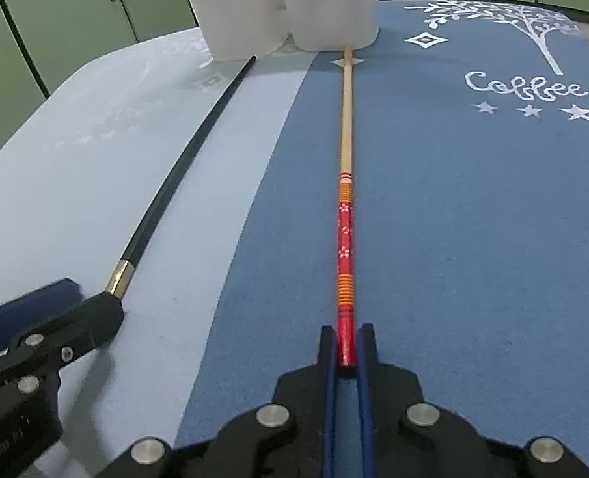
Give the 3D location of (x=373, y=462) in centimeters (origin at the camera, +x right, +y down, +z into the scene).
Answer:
(1.4, 4.1, 6.5)

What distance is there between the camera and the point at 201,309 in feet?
0.498

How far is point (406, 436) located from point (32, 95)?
63.63 inches

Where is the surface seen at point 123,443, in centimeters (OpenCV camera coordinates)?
(-6.4, 7.2, 12.1)

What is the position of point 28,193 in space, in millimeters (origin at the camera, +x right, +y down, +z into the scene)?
(-209, -35, 259)

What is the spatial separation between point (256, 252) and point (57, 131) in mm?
283

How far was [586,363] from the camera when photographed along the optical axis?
9.9 cm

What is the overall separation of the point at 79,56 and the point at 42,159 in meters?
1.374

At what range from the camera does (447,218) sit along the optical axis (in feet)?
0.496

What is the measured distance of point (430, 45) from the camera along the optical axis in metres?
0.253

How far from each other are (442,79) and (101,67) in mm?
395

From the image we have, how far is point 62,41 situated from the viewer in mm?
1215

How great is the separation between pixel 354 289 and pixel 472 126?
112 millimetres

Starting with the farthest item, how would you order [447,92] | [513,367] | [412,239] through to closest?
[447,92] → [412,239] → [513,367]

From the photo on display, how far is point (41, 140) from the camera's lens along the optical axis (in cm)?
32.0

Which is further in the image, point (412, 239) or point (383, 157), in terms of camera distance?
point (383, 157)

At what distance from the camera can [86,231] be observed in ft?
0.670

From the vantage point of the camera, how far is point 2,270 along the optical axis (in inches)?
8.16

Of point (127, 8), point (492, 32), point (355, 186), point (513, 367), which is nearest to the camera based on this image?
point (513, 367)

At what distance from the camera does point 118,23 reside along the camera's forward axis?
1.399m

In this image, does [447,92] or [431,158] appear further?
[447,92]

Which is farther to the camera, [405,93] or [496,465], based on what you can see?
[405,93]

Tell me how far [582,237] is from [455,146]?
0.076m
